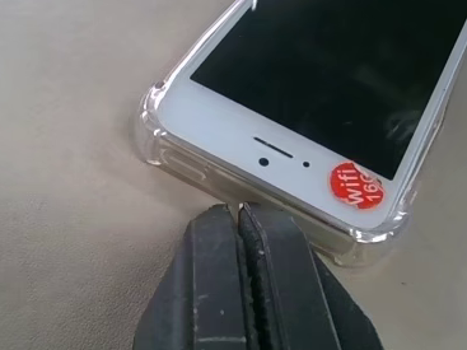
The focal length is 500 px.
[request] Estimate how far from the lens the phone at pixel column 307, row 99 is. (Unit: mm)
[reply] It's about 111 mm away.
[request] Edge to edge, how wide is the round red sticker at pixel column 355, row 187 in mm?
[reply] About 11 mm across.
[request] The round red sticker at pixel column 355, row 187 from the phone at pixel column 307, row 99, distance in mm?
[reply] The distance is about 24 mm.
